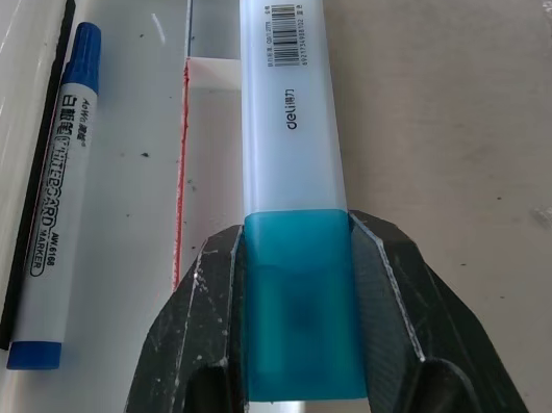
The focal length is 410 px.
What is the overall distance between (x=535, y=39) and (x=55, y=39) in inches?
9.25

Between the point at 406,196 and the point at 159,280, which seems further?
the point at 406,196

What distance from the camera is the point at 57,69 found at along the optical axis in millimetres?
141

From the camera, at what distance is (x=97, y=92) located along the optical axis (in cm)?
14.7

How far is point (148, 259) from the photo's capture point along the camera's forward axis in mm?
128

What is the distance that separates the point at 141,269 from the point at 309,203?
0.062m

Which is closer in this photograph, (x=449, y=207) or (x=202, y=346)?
(x=202, y=346)

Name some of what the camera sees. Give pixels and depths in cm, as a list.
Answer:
- blue-capped highlighter (292, 224): 9.6 cm
- blue whiteboard marker (52, 213): 12.2 cm

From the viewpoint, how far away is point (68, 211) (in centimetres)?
12.5

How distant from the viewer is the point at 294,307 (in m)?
0.087

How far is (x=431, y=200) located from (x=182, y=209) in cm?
9.7

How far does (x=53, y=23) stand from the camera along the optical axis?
0.456ft

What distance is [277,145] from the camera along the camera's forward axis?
0.343ft

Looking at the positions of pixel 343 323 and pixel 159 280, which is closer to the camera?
pixel 343 323

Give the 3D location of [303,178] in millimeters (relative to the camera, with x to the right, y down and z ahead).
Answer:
(7, -7, 101)

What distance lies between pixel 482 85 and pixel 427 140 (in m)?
0.051

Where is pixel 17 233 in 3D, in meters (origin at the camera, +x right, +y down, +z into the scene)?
(-0.073, 0.008, 0.112)

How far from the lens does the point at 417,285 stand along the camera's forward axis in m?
0.069
